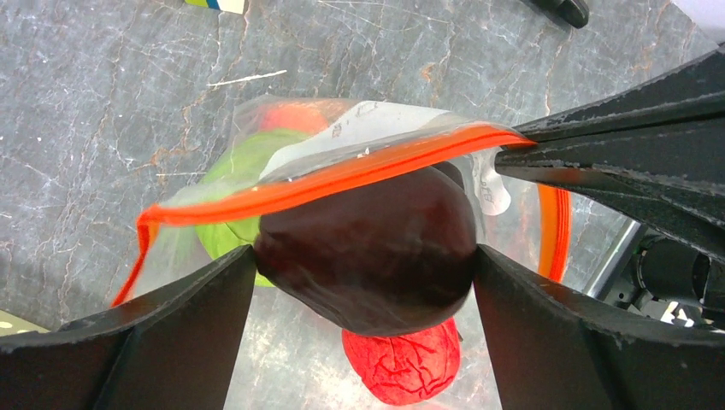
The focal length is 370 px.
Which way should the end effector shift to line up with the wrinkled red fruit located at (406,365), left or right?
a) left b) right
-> b) right
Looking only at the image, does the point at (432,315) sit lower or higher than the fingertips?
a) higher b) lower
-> b) lower
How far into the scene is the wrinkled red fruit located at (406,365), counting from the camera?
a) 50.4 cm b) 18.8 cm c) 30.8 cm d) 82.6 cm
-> b) 18.8 cm
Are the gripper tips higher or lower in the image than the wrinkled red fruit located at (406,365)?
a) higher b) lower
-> a) higher
